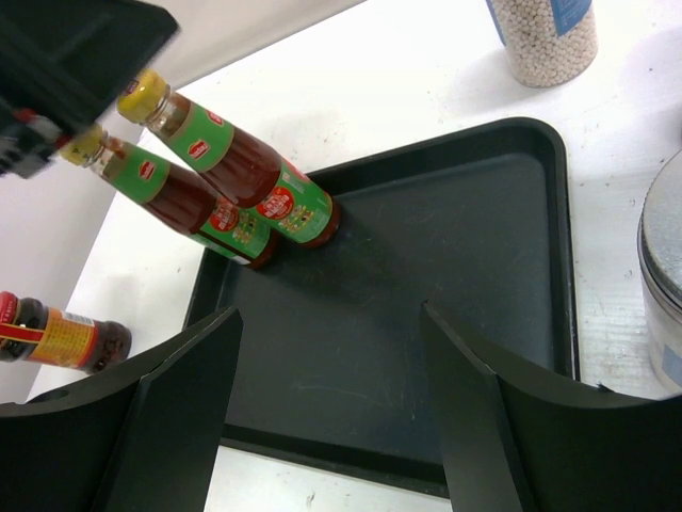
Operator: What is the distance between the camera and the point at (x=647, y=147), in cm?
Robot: around 25.2cm
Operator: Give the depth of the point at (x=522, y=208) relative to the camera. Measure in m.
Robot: around 0.282m
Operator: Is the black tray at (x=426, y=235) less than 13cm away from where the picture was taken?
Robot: no
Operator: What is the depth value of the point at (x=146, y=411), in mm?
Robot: around 79mm
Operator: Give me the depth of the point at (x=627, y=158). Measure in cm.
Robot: around 25.7cm
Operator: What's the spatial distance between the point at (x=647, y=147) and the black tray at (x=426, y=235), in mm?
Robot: around 147mm
